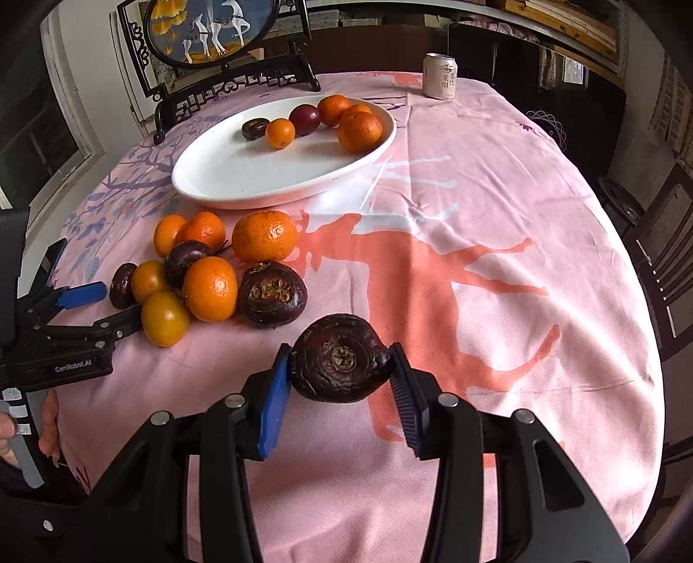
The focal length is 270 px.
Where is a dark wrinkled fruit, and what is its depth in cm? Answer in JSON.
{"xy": [338, 356], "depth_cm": 10.6}
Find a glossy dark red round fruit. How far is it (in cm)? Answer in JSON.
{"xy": [304, 116], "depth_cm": 26.4}
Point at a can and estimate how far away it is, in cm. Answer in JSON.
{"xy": [438, 85], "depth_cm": 36.0}
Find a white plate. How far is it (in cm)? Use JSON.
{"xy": [225, 170], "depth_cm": 26.7}
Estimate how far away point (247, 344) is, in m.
0.15
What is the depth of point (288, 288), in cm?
15.1
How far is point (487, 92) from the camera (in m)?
0.42
